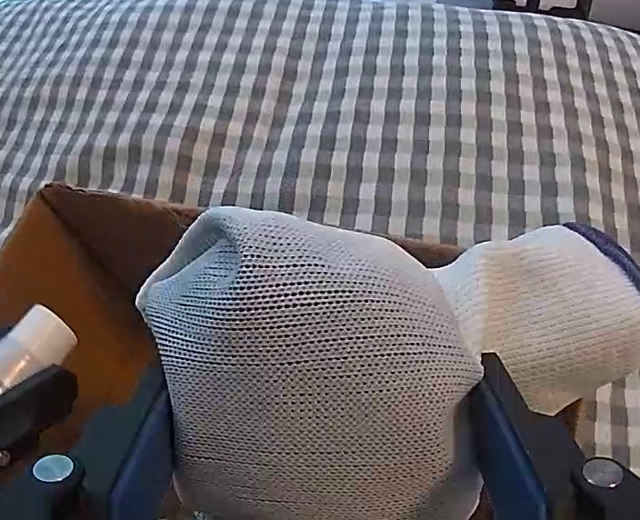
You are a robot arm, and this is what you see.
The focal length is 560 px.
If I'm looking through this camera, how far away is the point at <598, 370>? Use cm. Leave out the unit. 13.1
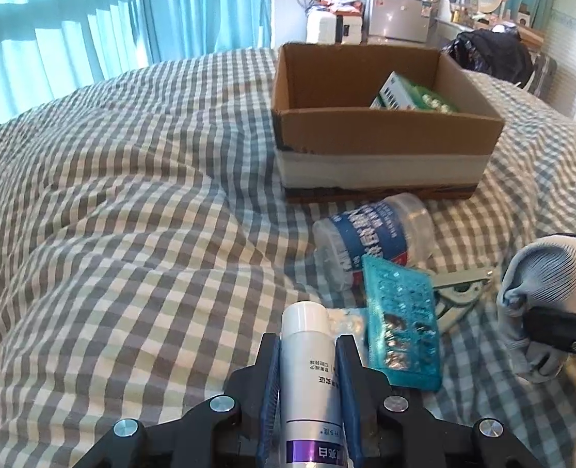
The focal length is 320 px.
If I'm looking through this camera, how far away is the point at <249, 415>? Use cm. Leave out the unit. 7.2
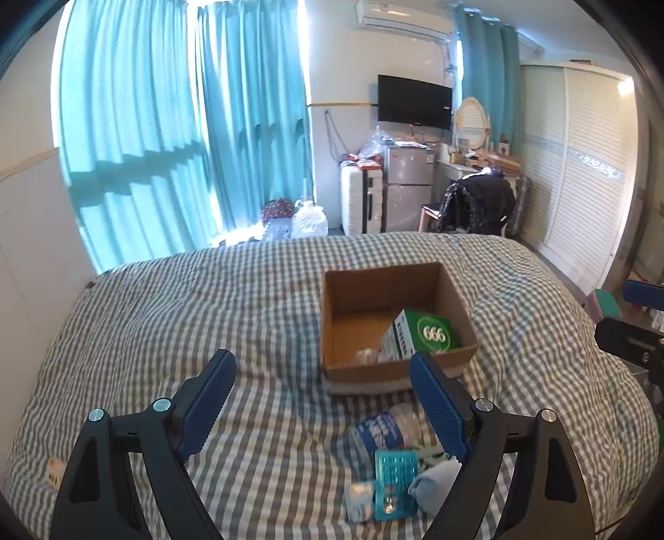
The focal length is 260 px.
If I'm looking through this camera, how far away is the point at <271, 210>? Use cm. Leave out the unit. 216.9
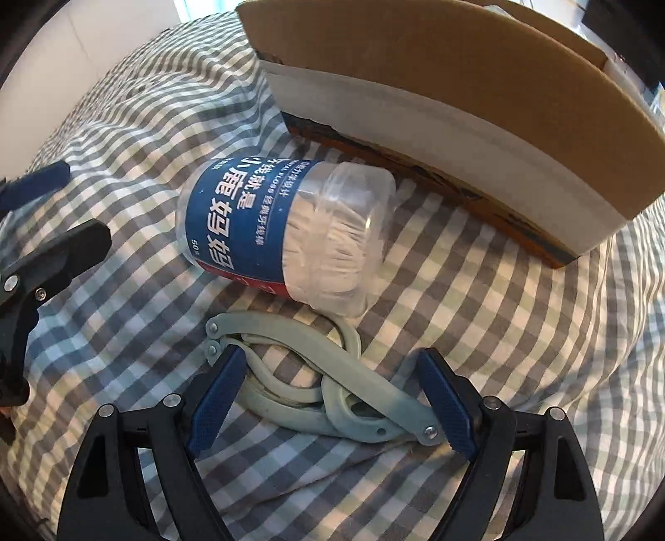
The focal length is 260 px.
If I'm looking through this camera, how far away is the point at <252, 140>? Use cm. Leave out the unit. 17.3
